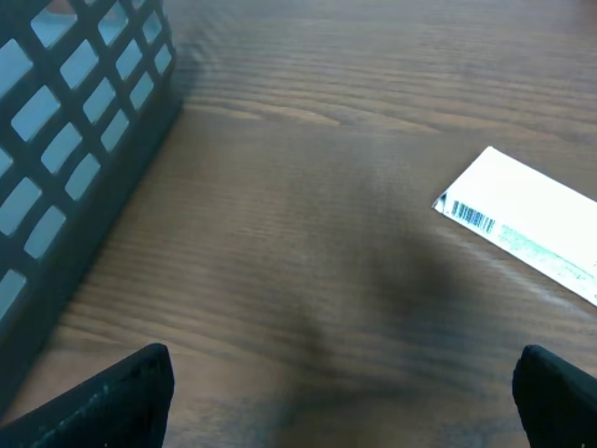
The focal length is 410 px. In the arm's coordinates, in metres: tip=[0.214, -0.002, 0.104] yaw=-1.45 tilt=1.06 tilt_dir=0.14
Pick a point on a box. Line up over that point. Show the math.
Box: pixel (567, 243)
Where the gripper would land: (345, 432)
Error right in the picture ≈ 0.118 m
Error up in the picture ≈ 0.086 m
Picture right, in the arm's axes = (cos(yaw), sin(yaw)) = (cos(-1.45), sin(-1.45)) = (0.121, -0.993)
Picture up, in the arm's axes = (-sin(yaw), cos(yaw)) = (0.993, 0.121)
Move = error right × picture right + error up × picture up = 0.118 × (0.121, -0.993) + 0.086 × (0.993, 0.121) = (0.100, -0.107) m
New position = tip + move = (0.214, -0.002) + (0.100, -0.107) = (0.314, -0.109) m
Distance to move = √(0.100² + (-0.107)²) = 0.146 m
Lined up before the move (within 0.02 m)? 0.146 ≥ 0.02, so no
